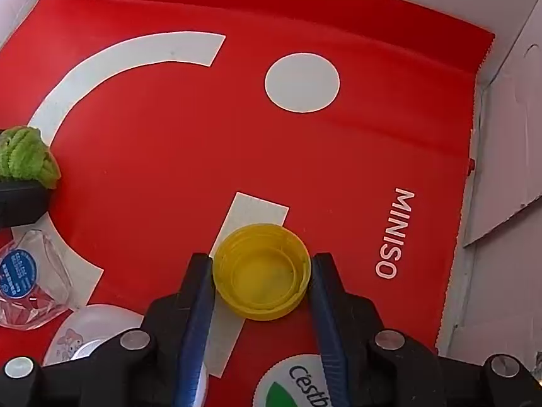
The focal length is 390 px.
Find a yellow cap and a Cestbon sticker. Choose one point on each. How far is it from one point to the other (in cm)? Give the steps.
Yellow cap: pixel (262, 272), depth ≈ 12.3 cm
Cestbon sticker: pixel (301, 405), depth ≈ 9.3 cm
Gap in the image plane ≈ 3.3 cm
Depth gap = 12.3 - 9.3 = 3.0 cm
Distance = √(gap in the image plane² + depth gap²) = √(3.3² + 3.0²) = 4.5 cm
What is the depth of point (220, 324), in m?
0.12
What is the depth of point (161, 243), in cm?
13.7
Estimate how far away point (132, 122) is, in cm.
16.2
